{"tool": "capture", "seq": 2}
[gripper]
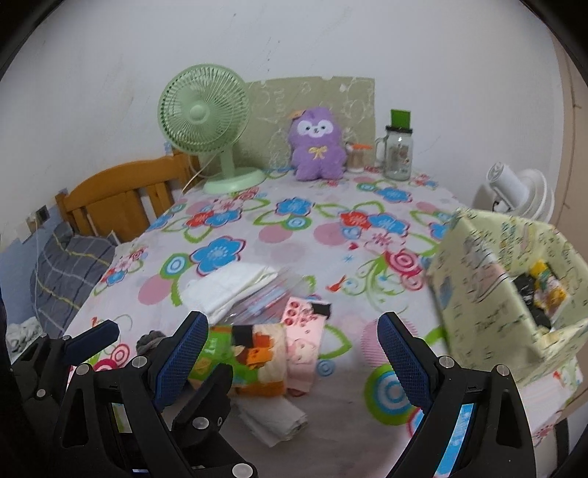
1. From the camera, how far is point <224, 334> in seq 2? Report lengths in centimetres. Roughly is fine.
It's about 16 cm away.
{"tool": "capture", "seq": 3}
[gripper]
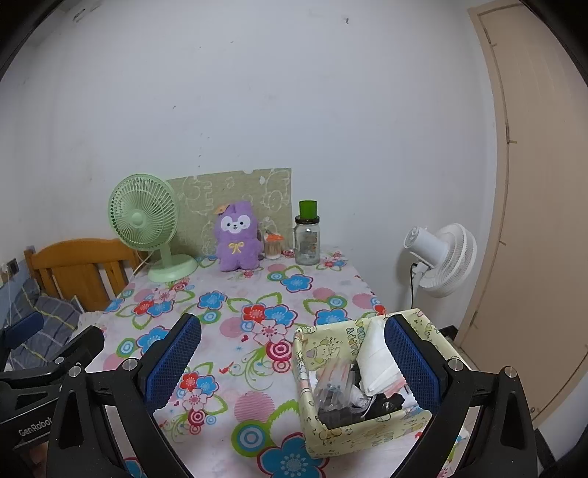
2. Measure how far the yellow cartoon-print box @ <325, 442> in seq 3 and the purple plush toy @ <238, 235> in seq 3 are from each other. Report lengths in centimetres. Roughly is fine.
That's roughly 58 cm.
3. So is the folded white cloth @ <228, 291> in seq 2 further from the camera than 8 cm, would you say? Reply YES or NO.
YES.
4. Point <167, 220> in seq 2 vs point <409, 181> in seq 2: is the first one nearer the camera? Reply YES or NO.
YES.
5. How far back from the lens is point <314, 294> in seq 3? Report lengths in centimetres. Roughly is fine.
53 cm or so.
